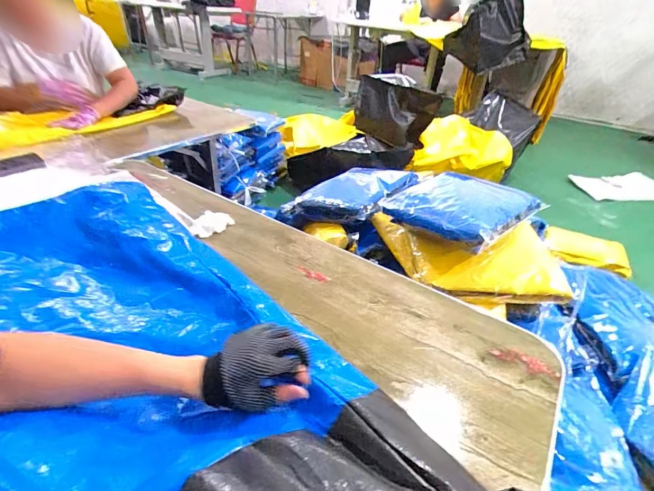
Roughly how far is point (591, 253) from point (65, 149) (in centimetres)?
201.3

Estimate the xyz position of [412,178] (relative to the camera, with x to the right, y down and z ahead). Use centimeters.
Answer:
(27.1, -21.2, 114.5)

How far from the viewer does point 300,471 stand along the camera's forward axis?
0.321 meters

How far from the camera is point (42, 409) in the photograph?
0.371m

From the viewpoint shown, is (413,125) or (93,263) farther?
(413,125)

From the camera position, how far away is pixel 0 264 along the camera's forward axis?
59.0 cm

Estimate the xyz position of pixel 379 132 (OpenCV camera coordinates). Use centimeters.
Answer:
(34.6, -74.5, 237.0)

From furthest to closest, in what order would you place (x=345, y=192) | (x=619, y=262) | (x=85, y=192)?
(x=619, y=262) > (x=345, y=192) > (x=85, y=192)

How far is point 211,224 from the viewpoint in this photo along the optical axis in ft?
2.663

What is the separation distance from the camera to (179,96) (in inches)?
59.35

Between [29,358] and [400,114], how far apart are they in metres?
2.233

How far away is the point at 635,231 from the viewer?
6.286 ft

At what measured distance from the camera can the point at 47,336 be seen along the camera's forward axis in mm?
388

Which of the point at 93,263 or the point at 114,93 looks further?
the point at 114,93

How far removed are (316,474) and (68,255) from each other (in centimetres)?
58.5

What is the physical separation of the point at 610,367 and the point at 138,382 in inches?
40.91

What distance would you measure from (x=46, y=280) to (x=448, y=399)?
63.9cm

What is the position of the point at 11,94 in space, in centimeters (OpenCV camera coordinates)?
(-116.7, -55.7, 133.5)

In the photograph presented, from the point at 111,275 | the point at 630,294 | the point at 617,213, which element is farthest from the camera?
the point at 617,213

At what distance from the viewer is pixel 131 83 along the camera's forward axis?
1.499 meters

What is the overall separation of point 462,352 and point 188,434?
1.303 ft

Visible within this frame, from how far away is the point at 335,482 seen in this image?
314mm

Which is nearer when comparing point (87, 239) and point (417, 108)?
point (87, 239)
